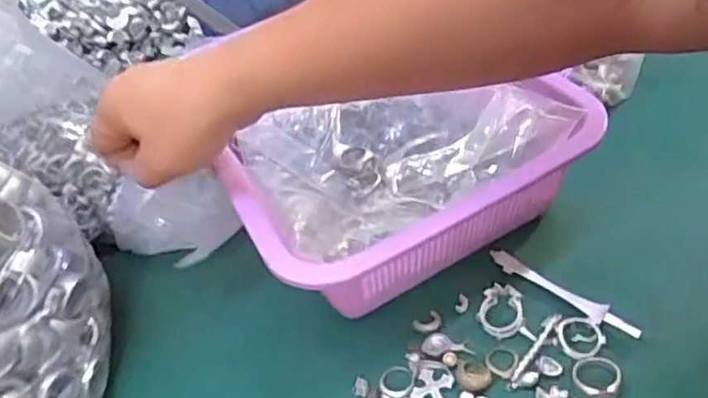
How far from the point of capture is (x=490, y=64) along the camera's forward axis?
0.317 meters

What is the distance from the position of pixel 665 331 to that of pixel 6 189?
36.8 cm

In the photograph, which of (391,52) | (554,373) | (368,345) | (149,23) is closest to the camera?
(391,52)

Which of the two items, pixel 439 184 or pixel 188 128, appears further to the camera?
pixel 439 184

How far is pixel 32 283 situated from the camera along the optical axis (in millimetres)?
342

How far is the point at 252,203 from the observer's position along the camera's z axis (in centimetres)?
39.0

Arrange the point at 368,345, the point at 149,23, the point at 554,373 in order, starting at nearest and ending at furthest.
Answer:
the point at 554,373
the point at 368,345
the point at 149,23

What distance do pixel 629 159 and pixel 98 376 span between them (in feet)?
1.237

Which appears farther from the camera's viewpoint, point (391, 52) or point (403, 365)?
point (403, 365)

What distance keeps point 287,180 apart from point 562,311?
0.662 feet

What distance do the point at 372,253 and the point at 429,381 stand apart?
0.277 feet

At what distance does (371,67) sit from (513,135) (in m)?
0.135

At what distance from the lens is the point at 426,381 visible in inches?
14.39

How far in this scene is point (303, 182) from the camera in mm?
450

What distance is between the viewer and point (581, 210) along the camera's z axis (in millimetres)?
442

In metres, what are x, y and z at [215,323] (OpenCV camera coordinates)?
(-0.087, 0.078, 0.421)

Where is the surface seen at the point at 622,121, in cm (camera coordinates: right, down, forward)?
(20.6, -6.0, 48.3)

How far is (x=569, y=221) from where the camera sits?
1.431 ft

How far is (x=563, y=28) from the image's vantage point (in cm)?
29.1

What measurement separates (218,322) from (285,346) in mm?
51

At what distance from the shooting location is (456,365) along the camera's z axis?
368mm

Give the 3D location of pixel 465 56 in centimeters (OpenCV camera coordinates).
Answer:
(5.5, -7.1, 31.4)

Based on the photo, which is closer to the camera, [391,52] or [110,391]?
[391,52]
